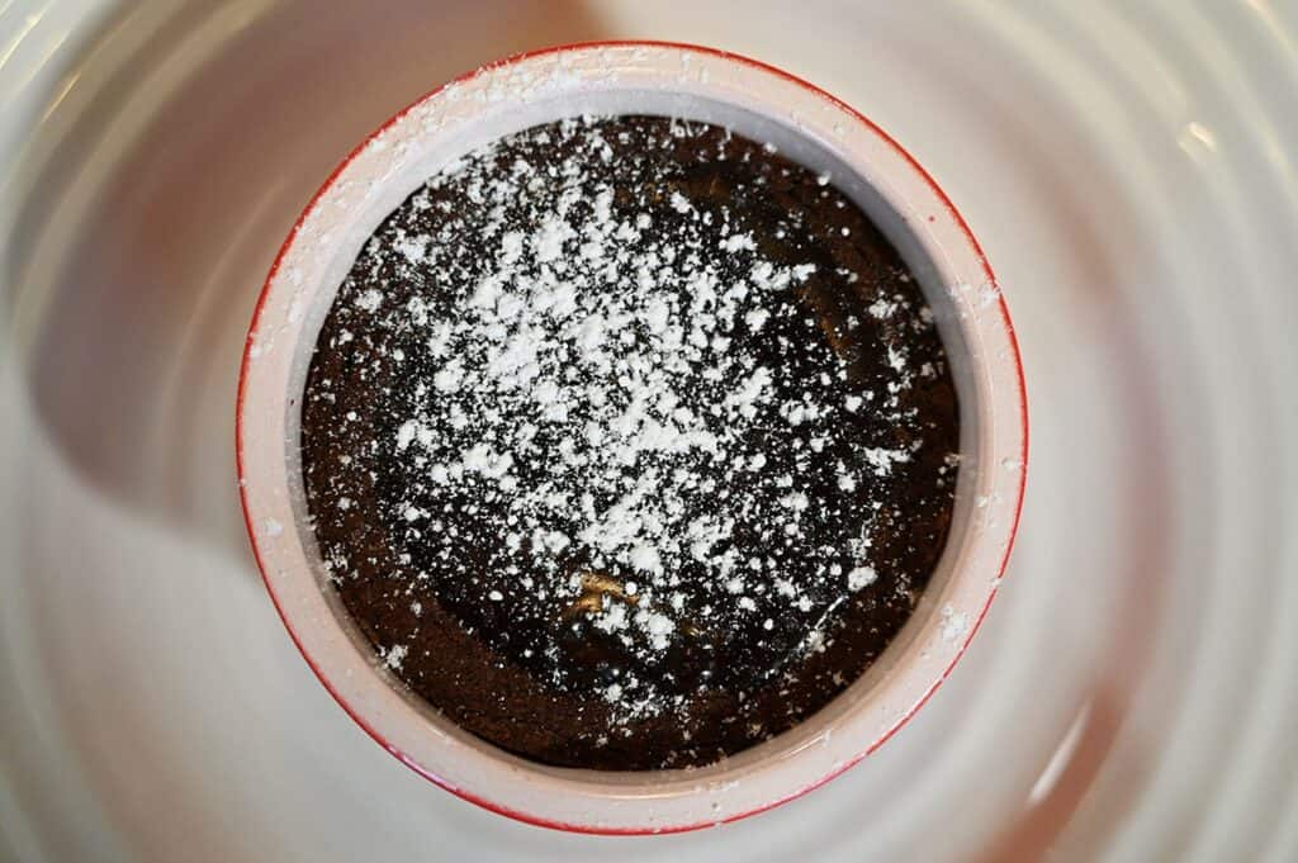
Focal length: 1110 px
> For a 0.2 m opening, is the red rim of ramekin located at column 969, row 240 narrow enough?
A: No
B: Yes
B
> In the real world, how wide is the white ceramic ramekin located at column 762, row 121?
A: 0.316 m
B: 0.090 m
C: 0.168 m
B
> Tell me if the dark brown chocolate cake top is wider than 0.04 m.
A: No
B: Yes
B
> Looking at this photo, what's the depth of the white ceramic ramekin located at column 762, row 121?
A: 0.130 m
B: 0.349 m
C: 0.213 m
D: 0.079 m
A
